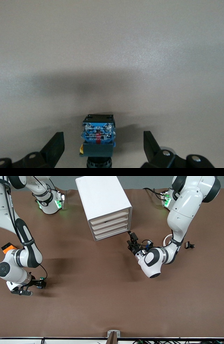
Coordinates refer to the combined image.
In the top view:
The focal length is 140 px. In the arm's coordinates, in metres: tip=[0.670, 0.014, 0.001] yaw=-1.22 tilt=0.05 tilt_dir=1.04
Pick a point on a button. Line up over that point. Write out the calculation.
Button: pixel (98, 134)
Going straight down, the gripper lands at: (103, 133)
Offset right in the picture ~ -0.005 m
Offset up in the picture ~ 0.007 m
Picture right, in the arm's axes = (cos(yaw), sin(yaw)) = (cos(-1.22), sin(-1.22)) = (0.344, -0.939)
Picture up, in the arm's axes = (-sin(yaw), cos(yaw)) = (0.939, 0.344)
Move = offset right * picture right + offset up * picture up = -0.005 * (0.344, -0.939) + 0.007 * (0.939, 0.344) = (0.005, 0.007) m
Target = tip + move = (0.670, 0.014) + (0.005, 0.007) = (0.675, 0.021) m
Length of the move = sqrt(0.005**2 + 0.007**2) = 0.009 m
Lined up before moving (within 0.02 m)? 0.009 < 0.02, so yes
